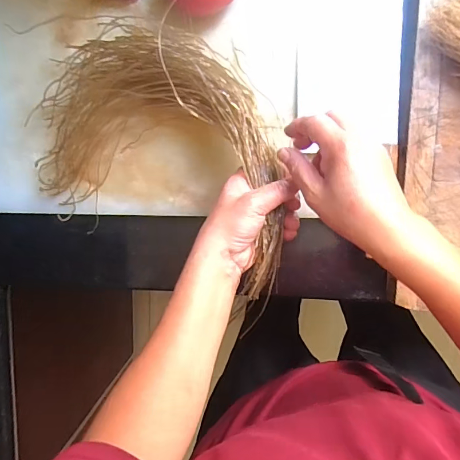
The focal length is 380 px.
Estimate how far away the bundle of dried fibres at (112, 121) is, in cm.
39.3
